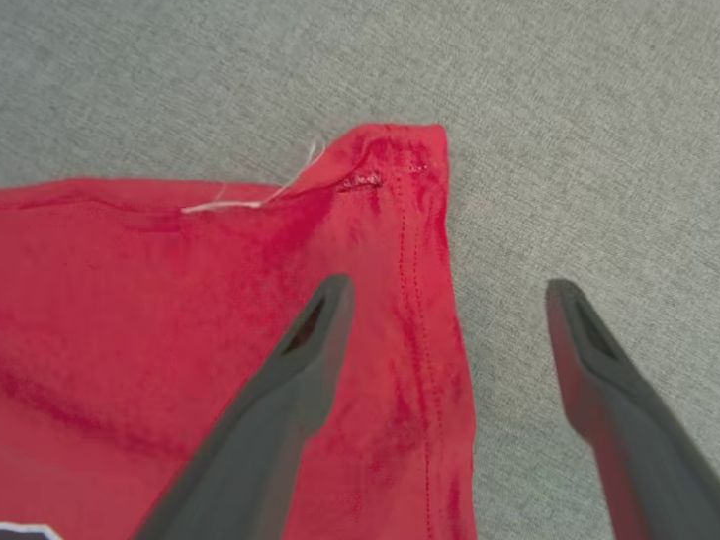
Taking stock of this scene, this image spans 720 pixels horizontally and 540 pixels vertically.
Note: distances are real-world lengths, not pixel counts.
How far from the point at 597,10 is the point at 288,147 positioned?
0.128 metres

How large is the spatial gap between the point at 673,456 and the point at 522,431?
0.117m

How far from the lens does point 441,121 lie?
17.0cm

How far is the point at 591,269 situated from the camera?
168 millimetres

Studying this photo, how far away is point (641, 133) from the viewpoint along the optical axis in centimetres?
16.8

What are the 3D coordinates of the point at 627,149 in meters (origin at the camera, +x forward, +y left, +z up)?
(0.168, -0.100, 0.045)

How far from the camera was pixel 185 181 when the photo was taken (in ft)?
0.576

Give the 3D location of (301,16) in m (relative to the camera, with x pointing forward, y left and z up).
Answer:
(0.173, 0.021, 0.090)

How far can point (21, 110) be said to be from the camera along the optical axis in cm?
17.9

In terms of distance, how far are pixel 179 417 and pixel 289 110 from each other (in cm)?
11.1

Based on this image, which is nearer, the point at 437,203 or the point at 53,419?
the point at 437,203

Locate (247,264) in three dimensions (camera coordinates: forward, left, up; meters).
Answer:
(0.170, 0.037, 0.002)

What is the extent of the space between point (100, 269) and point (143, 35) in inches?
3.24

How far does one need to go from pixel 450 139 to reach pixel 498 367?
8.4cm

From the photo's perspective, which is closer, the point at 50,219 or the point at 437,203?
the point at 437,203

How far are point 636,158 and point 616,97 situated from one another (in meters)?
0.025

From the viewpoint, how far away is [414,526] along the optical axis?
0.171 meters

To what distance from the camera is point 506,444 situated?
0.172m

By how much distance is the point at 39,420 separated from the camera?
0.587ft

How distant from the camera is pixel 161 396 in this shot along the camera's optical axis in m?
0.175
